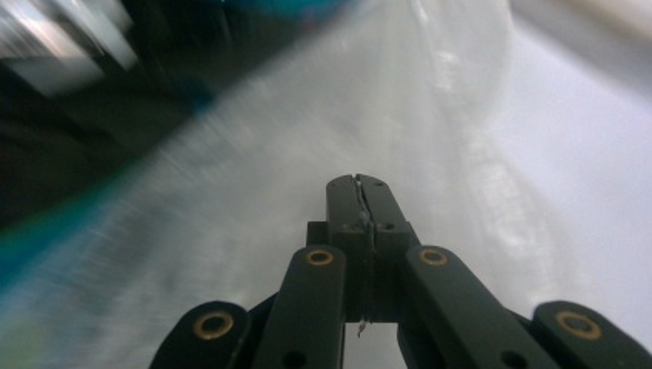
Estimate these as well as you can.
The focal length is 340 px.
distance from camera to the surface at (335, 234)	7.8 cm
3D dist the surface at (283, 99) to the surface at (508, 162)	9.3 cm
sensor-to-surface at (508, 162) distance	12.8 cm
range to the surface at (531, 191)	12.4 cm
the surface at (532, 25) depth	14.5 cm
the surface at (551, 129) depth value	13.1 cm
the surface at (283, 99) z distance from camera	14.3 cm
